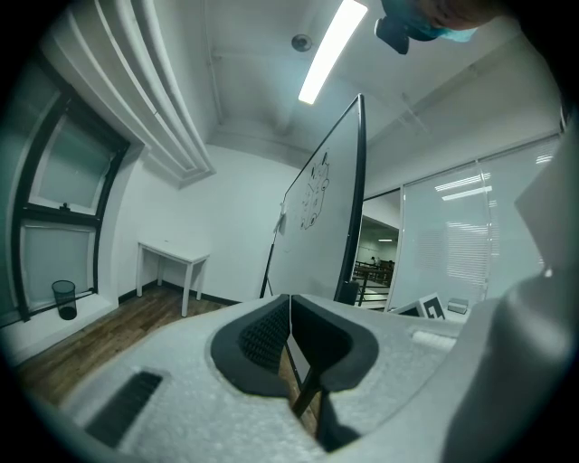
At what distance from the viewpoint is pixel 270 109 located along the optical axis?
6.711ft

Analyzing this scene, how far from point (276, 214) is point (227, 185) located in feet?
3.054

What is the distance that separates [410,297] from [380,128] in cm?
280.9

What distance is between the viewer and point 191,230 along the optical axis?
187.1 cm

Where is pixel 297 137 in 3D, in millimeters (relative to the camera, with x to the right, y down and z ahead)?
(152, -1909, 2503)

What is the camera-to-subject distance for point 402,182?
171.4 cm

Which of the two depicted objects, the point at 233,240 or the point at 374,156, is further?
the point at 374,156

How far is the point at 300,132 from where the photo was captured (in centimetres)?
251.2

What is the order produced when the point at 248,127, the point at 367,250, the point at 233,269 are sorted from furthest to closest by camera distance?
the point at 367,250
the point at 248,127
the point at 233,269

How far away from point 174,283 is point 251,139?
2895mm

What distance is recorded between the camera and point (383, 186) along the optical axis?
86.10 inches

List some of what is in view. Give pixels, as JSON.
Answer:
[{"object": "whiteboard", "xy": [322, 225]}]

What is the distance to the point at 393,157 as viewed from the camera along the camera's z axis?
79.62 inches

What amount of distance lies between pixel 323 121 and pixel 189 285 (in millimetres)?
3383

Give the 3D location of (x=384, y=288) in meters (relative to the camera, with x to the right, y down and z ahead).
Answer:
(2.482, 1.560, 2.982)

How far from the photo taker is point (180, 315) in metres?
1.263

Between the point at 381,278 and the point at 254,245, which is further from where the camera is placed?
the point at 381,278

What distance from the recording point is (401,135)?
182.6 cm
